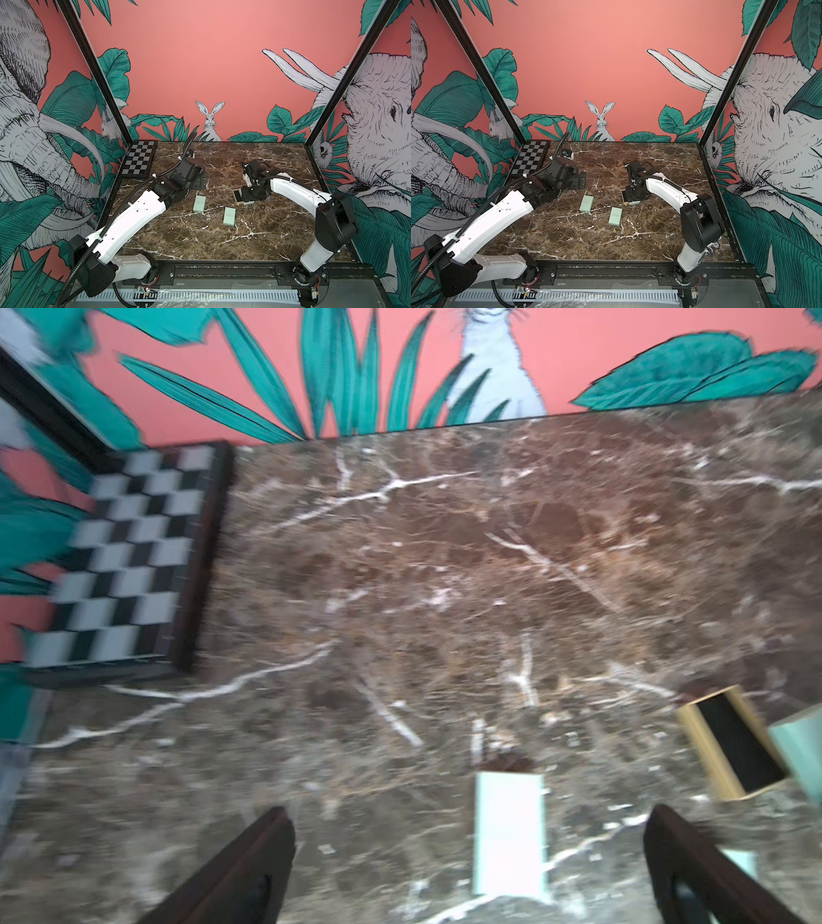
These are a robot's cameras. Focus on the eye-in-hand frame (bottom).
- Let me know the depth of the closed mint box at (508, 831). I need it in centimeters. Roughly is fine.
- Roughly 28cm
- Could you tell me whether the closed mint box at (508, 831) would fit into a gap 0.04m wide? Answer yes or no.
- No
